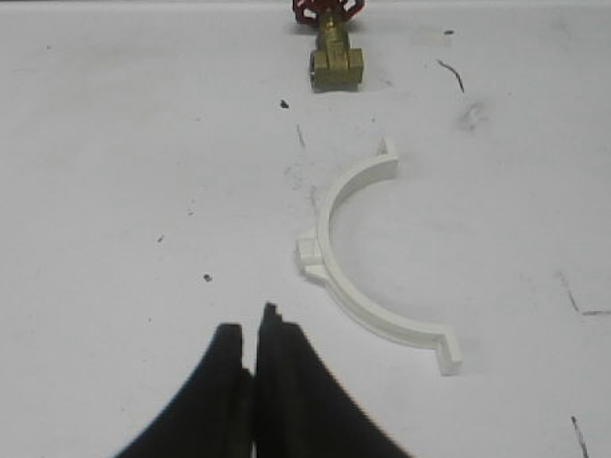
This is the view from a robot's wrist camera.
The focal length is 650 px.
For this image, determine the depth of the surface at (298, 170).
The camera is 41.9 centimetres from the surface at (298, 170).
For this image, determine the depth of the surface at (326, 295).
The camera is 37.3 centimetres from the surface at (326, 295).
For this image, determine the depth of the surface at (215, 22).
The camera is 48.6 centimetres from the surface at (215, 22).
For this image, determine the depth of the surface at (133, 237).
The camera is 38.1 centimetres from the surface at (133, 237).
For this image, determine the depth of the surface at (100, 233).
The camera is 38.1 centimetres from the surface at (100, 233).
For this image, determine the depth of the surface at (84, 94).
The camera is 43.6 centimetres from the surface at (84, 94).
